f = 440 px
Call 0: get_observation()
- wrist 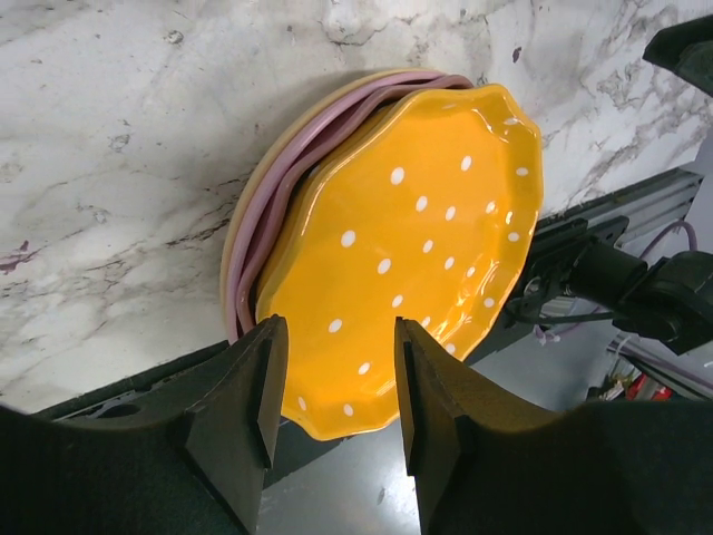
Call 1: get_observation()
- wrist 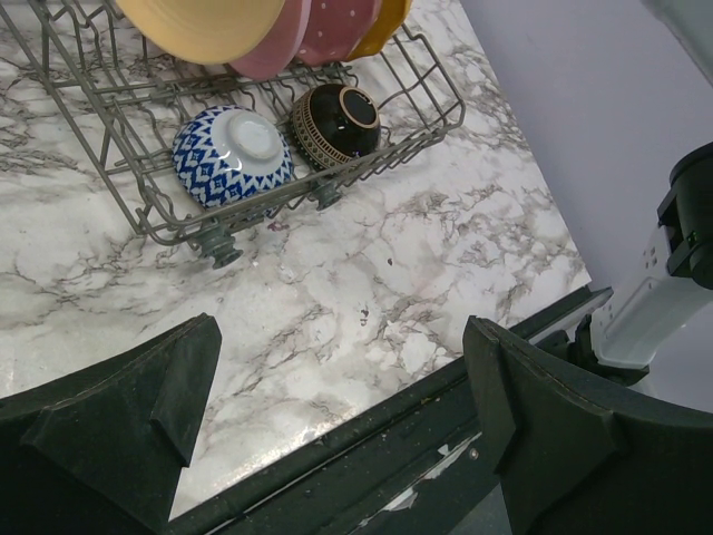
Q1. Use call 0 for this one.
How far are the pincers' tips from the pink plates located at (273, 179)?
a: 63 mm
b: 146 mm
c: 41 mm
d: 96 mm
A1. a

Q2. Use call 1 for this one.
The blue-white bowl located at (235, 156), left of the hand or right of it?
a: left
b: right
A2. a

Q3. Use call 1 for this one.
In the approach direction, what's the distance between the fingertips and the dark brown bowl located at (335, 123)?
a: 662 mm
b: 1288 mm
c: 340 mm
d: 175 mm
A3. c

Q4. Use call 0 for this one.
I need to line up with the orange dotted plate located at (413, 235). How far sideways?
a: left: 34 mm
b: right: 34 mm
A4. b

